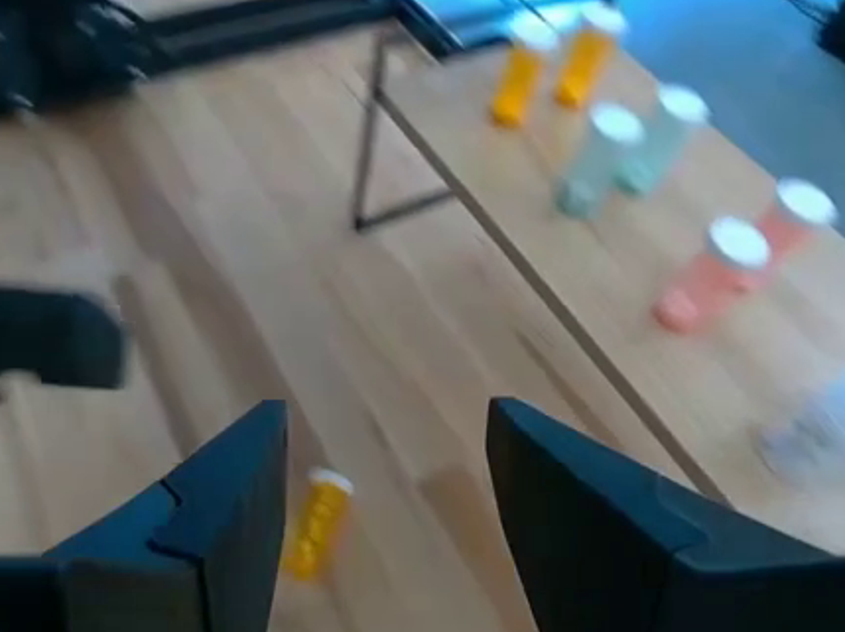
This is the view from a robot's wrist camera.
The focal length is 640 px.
If this photo were flipped upside down, would the orange bottle @ <532, 48> appear above the pink translucent bottle @ <704, 292>? No.
From the camera's view, the space between the orange bottle @ <532, 48> and the pink translucent bottle @ <704, 292> lies on which side of the pink translucent bottle @ <704, 292>, right or left? Left.
On a round trip from its current spot to the orange bottle @ <532, 48> and back, does the gripper's outbound leg head left in the camera view? No.
